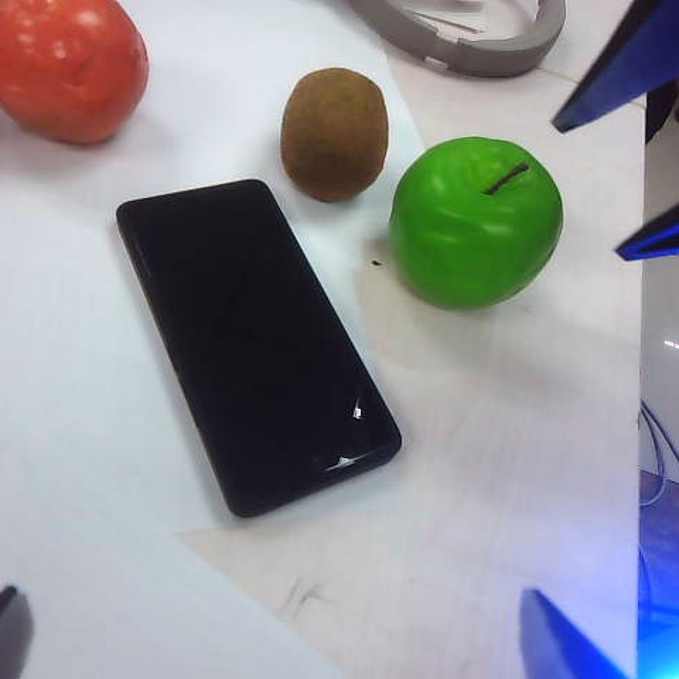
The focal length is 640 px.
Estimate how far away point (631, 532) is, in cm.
29.2
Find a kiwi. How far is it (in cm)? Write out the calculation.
Pixel: (335, 113)
Edge pixels: (333, 68), (333, 200)
Size in the image = 200 - 68 = 132 px
Actual size ~ 6.7 cm
Depth = focal length * actual size / size in the image = 640 * 6.7 / 132 = 32.5 cm
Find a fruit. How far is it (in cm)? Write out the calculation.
Pixel: (477, 218)
Edge pixels: (391, 222), (560, 222)
Size in the image = 560 - 391 = 169 px
Actual size ~ 7.7 cm
Depth = focal length * actual size / size in the image = 640 * 7.7 / 169 = 29.2 cm
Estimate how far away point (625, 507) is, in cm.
29.8
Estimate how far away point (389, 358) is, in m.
0.314
